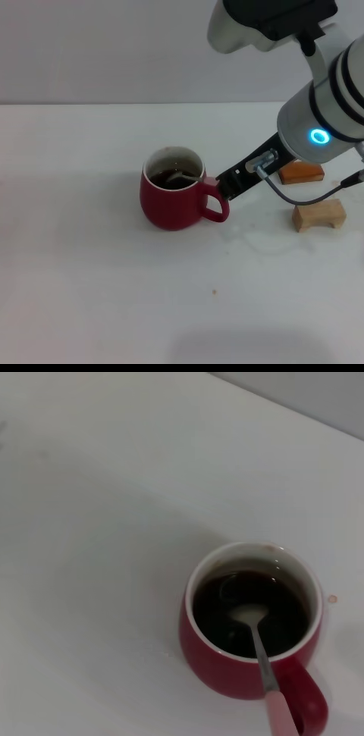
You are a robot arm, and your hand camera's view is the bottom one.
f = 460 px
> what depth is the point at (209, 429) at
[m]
0.442 m
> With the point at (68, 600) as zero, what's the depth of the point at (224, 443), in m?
0.069 m
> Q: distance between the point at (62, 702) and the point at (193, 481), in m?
0.214 m
